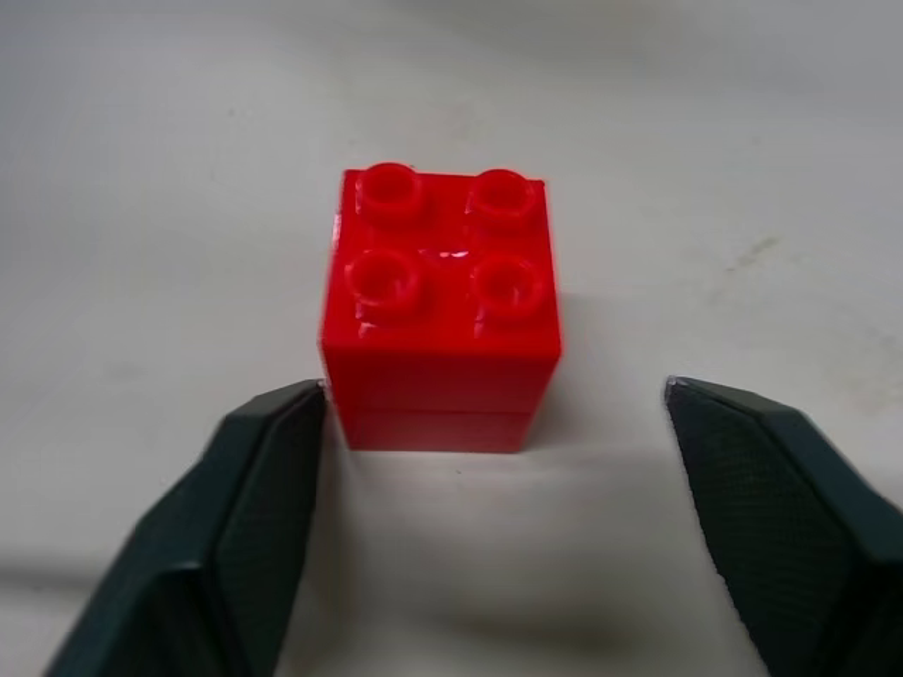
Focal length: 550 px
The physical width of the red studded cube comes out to 3.2 cm.
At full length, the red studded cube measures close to 4.6 cm.
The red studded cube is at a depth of 7.4 cm.
